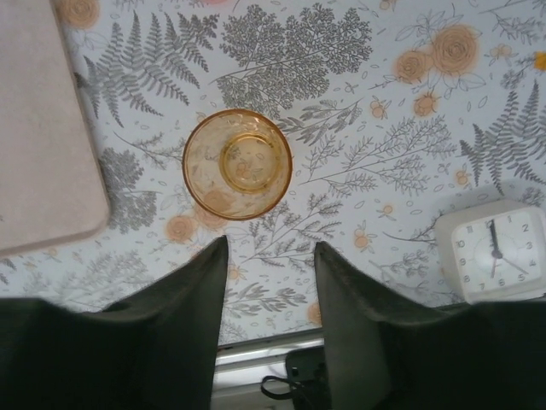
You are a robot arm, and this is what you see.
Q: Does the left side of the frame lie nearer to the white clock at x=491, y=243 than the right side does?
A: No.
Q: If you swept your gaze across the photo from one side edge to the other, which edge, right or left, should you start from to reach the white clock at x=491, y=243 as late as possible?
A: Left.
